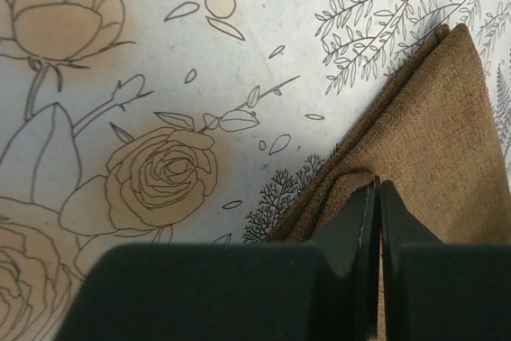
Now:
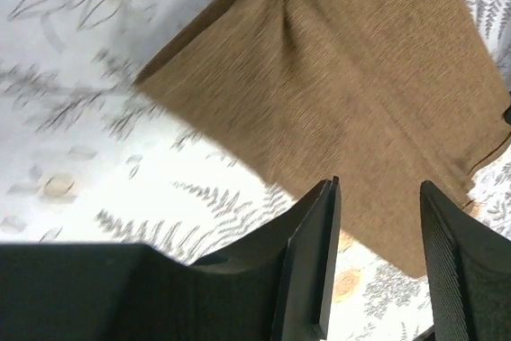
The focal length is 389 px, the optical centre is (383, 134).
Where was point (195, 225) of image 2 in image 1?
out of view
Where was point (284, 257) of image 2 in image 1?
on the gripper
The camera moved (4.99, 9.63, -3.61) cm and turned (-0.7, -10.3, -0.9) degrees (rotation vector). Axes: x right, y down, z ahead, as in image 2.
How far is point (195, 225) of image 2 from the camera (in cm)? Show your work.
Same point in image 1: out of view, so can't triangulate
Estimated depth ≈ 18.9 cm
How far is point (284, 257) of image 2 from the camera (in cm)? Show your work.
Same point in image 1: it moves with the camera, so can't triangulate
Estimated depth ≈ 7.5 cm
